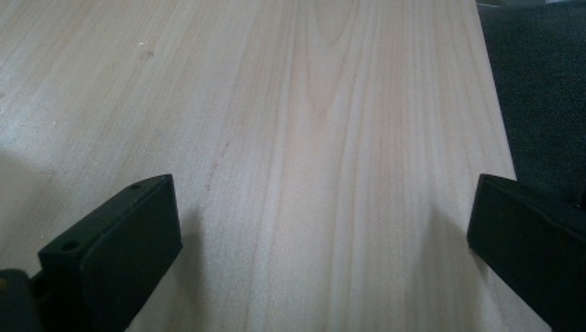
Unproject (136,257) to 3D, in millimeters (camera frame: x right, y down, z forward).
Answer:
(-35, 21, 67)

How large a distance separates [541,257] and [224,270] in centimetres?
8.0

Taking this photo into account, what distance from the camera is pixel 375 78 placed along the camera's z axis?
5.03 inches

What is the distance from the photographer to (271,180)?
10.7 cm

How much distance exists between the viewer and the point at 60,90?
0.125 metres

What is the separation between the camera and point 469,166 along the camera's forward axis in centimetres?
10.9

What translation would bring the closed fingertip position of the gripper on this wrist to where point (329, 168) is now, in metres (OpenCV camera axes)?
(0.004, -0.007, -0.004)

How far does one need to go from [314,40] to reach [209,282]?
110 millimetres

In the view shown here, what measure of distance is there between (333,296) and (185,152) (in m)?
0.072

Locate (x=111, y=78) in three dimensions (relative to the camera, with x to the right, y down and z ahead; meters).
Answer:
(-0.078, -0.038, 0.128)

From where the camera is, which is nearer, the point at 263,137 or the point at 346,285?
the point at 346,285

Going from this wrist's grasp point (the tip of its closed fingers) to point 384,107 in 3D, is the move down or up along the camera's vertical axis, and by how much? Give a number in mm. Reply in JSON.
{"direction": "up", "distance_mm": 31}

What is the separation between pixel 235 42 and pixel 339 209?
9.1 cm

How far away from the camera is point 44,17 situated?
145 millimetres

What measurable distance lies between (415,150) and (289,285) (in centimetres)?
6.7

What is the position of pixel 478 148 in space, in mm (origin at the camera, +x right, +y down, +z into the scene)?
(70, -7, 112)

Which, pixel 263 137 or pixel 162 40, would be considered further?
pixel 162 40

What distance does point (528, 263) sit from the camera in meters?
0.064

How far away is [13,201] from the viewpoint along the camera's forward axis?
0.103 metres

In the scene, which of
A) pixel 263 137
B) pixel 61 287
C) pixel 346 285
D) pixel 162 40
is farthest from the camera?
pixel 162 40

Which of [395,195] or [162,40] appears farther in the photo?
[162,40]

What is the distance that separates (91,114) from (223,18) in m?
0.073

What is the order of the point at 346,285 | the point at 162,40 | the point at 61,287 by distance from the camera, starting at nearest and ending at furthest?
the point at 61,287, the point at 346,285, the point at 162,40

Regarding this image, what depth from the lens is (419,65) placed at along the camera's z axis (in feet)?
0.431

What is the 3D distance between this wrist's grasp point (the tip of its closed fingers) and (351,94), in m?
0.041

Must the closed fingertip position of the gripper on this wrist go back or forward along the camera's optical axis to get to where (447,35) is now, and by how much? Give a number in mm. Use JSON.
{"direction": "forward", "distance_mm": 26}

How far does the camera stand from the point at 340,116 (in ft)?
0.390
